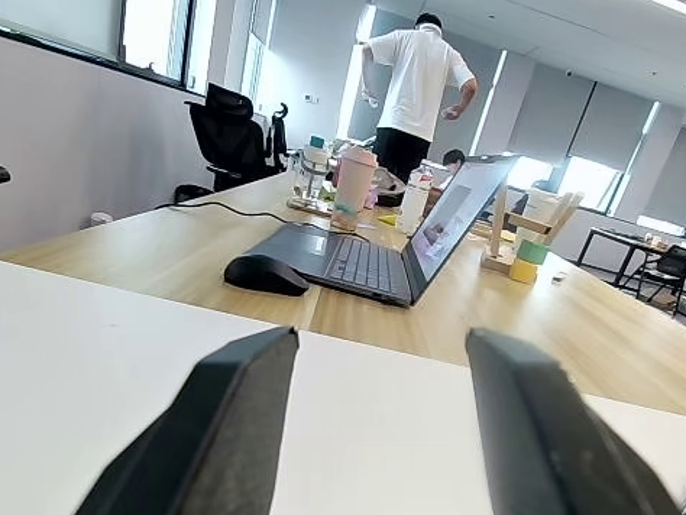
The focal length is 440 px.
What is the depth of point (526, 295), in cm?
78.8
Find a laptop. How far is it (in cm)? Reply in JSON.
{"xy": [336, 261], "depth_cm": 62.4}
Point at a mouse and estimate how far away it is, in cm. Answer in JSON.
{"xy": [259, 272], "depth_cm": 47.1}
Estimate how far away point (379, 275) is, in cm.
62.3
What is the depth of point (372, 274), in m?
0.611
